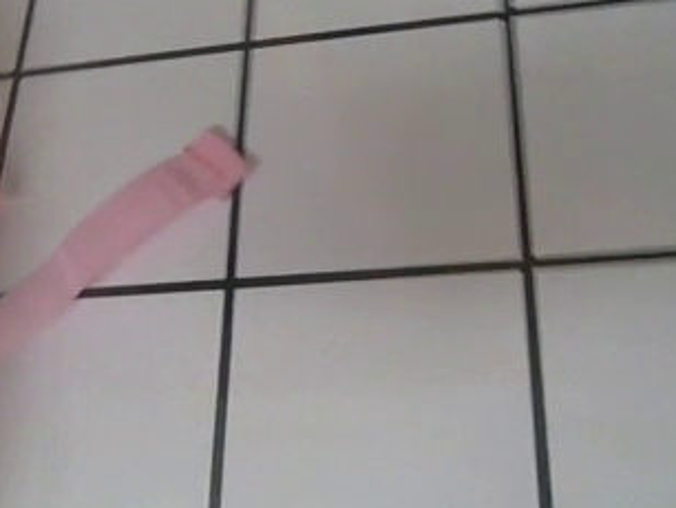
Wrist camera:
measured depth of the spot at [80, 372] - 29.7 centimetres
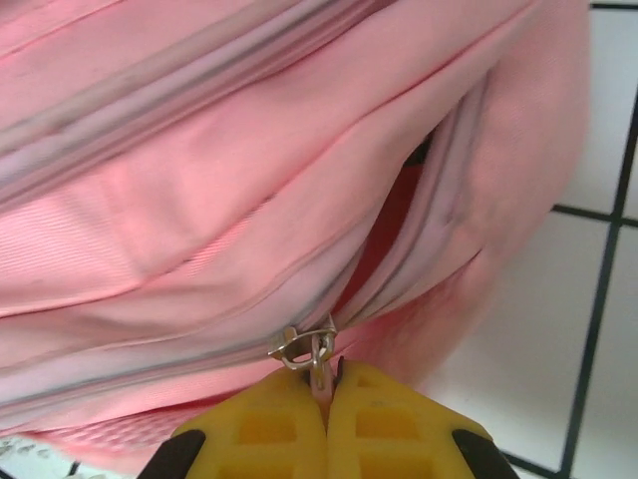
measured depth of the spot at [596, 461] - 13.8 centimetres
